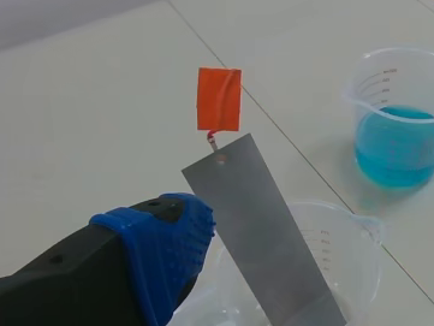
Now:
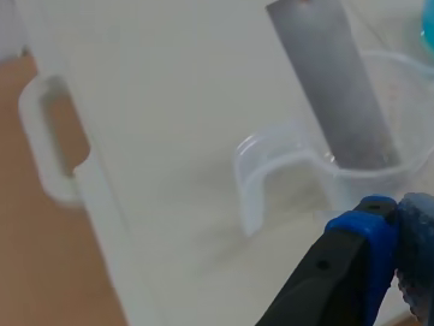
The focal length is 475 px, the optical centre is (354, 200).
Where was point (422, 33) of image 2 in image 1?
[355, 160]
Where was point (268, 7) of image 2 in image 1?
[184, 171]
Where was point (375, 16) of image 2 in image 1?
[309, 144]
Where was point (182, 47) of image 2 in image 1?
[106, 187]
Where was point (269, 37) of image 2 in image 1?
hidden
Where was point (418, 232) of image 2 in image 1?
on the gripper
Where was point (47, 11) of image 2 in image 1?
out of view
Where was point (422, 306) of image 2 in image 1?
on the gripper
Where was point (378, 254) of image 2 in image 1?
on the gripper
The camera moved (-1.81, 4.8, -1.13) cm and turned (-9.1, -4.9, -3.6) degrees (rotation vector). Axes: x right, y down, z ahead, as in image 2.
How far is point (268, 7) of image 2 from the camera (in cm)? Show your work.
Match in image 1: (184, 171)
Lens distortion: small
Corrected for the turn = (184, 171) rotated by (9.1, 4.9, 3.6) degrees = (230, 86)
Parallax in y = 86 − 7 = 79 px
Pixels from centre = 86 − 200 = -114 px
Depth = (focal length × move down − pixels from centre × move ahead) / parallax = (475 × 4.8 − (-114) × (-1.13)) / 79 = (2280 − 128.82) / 79 = 2151.18 / 79 = 27.2 cm
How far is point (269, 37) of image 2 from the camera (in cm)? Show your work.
Match in image 1: hidden, so can't triangulate
Depth by eye ≈ 41.3 cm
